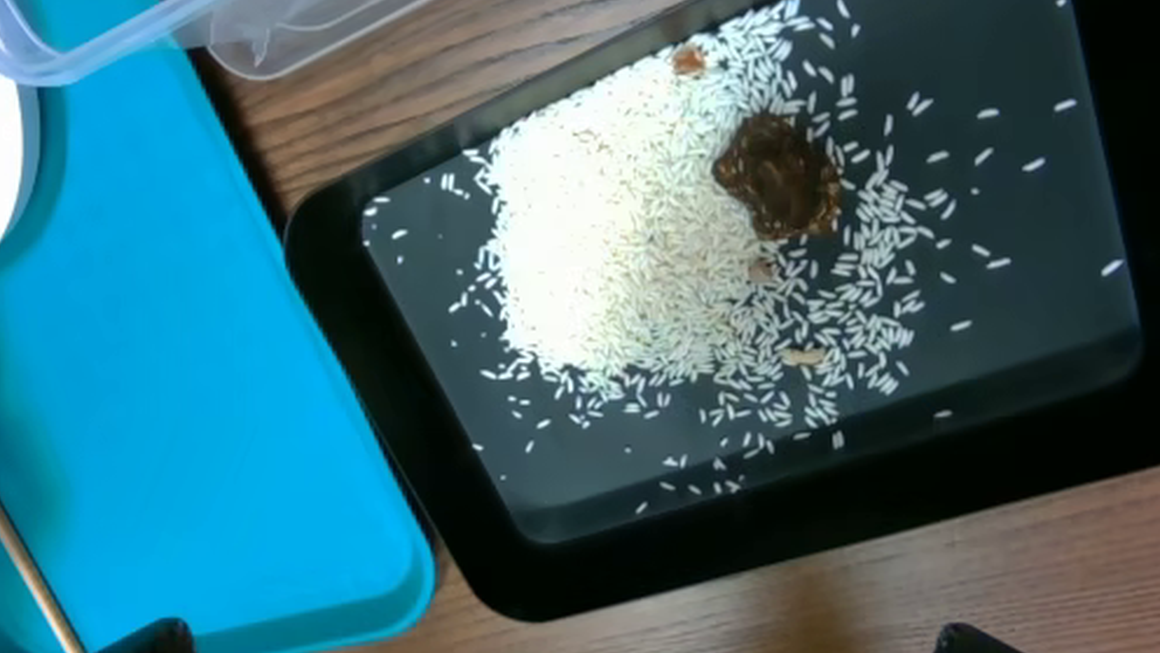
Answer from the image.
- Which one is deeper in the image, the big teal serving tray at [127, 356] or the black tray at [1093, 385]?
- the big teal serving tray
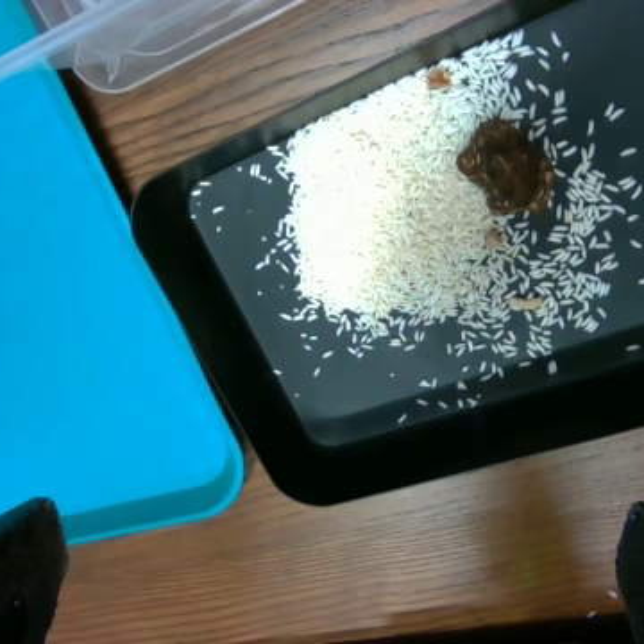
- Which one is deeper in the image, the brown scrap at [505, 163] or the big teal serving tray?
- the big teal serving tray
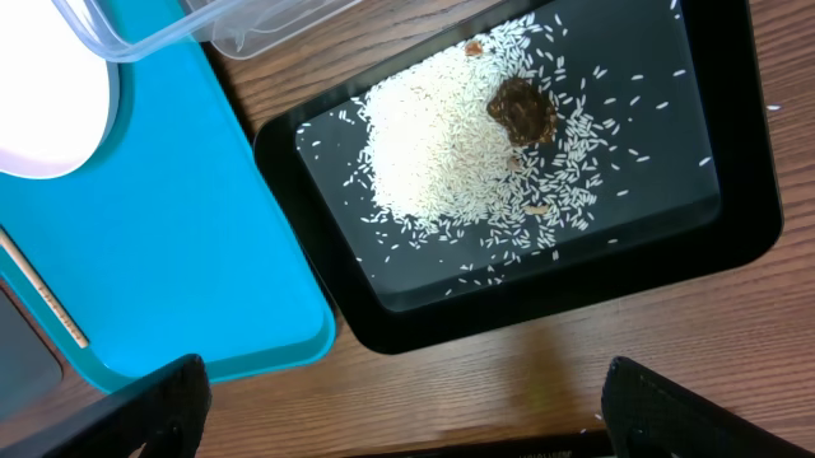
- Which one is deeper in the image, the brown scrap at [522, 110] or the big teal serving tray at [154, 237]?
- the big teal serving tray
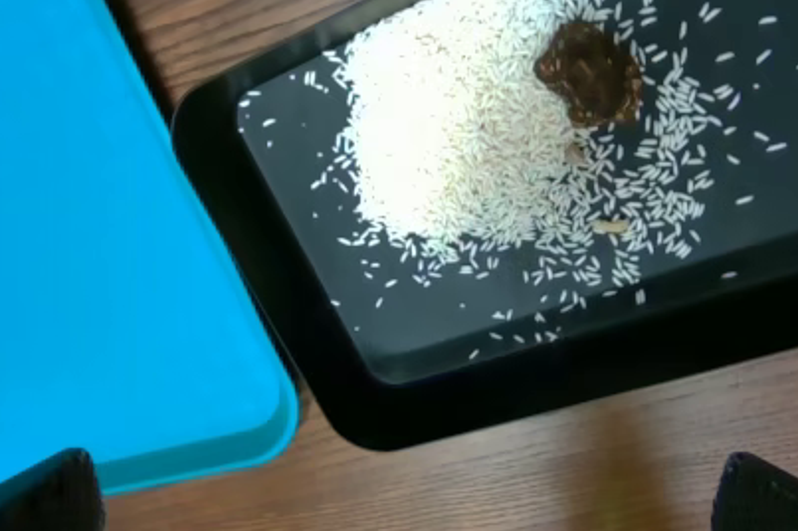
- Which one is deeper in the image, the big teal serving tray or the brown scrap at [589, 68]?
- the big teal serving tray
